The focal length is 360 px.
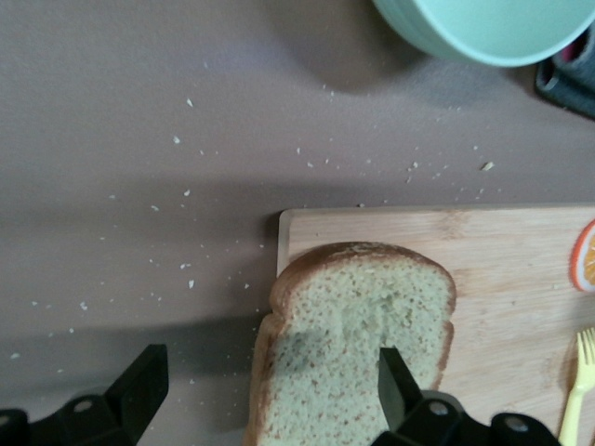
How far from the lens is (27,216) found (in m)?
0.146

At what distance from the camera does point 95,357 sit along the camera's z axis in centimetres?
17.0

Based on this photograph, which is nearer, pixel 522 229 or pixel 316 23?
pixel 316 23

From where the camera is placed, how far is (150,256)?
16.7cm

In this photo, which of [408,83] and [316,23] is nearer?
[316,23]

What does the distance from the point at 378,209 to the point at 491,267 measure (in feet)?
0.290

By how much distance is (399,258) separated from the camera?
0.576 ft

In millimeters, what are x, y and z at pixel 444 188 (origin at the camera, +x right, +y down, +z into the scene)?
(86, -22, 213)

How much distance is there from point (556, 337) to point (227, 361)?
23.7cm

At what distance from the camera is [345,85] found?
177 millimetres

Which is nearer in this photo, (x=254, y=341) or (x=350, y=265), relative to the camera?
(x=350, y=265)

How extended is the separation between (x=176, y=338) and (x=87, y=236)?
0.065 metres

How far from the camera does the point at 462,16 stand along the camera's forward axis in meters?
0.166

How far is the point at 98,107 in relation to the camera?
0.145 metres

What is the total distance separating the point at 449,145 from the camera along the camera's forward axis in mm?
206

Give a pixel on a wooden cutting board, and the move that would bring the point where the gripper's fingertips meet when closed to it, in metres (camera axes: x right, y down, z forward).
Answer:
(501, 269), offset (0.138, -0.031, 0.061)

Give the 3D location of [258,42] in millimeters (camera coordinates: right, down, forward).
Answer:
(-18, -81, 159)

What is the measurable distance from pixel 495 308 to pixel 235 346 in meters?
0.166
